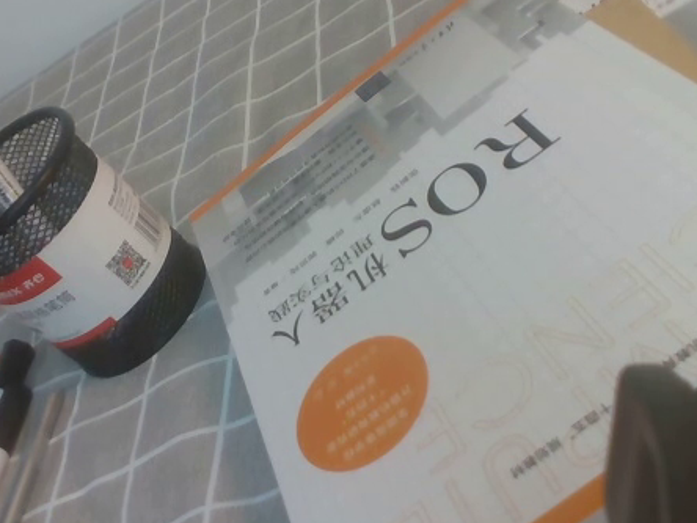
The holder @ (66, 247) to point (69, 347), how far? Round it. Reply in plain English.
0.06 metres

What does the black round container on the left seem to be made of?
It seems to be made of metal mesh.

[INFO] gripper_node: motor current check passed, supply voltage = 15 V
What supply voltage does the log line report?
15 V

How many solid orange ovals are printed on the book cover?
One

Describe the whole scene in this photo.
A book with ROS and Chinese text on its pale cover lies on a grey surface with a white grid pattern. To its left stands a black round container with a paper label, and some thin stick-like items lie near the bottom left corner. A blurry dark shape shows at the lower right edge.

